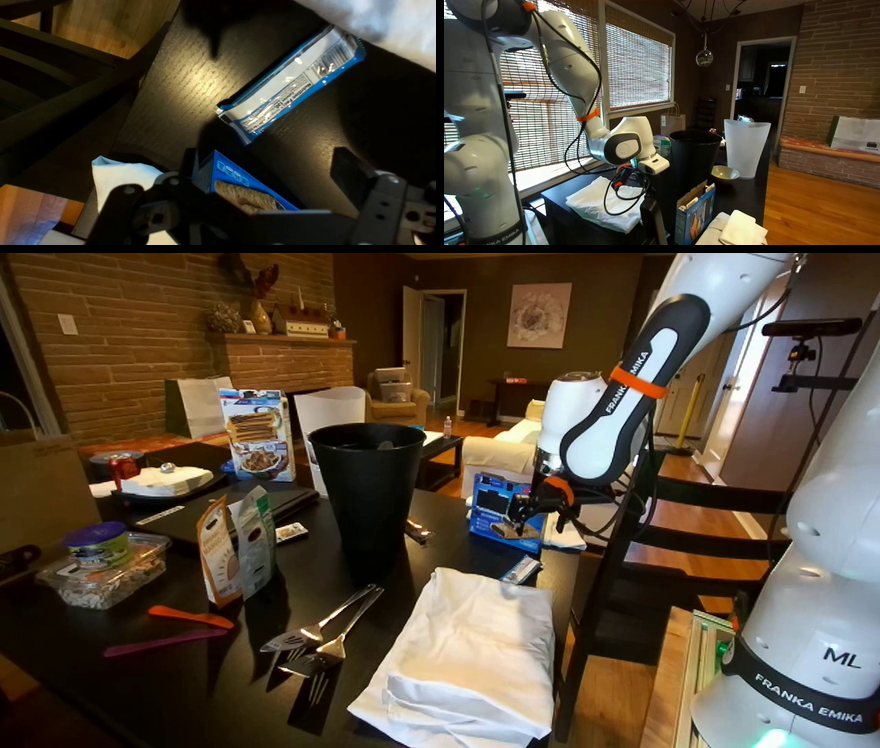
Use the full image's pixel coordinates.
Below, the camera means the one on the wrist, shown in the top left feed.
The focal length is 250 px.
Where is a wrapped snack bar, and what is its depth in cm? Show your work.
Position in the image: (291, 84)
Opposite edges: (231, 126), (354, 36)
Apparent size = sqrt((354 - 231)^2 + (126 - 36)^2) = 152 px
True size ≈ 13.8 cm
Distance = focal length * true size / apparent size = 250 * 13.8 / 152 = 22.7 cm
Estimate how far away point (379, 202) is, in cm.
9.2
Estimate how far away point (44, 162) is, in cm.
69.5
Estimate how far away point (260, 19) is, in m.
0.216
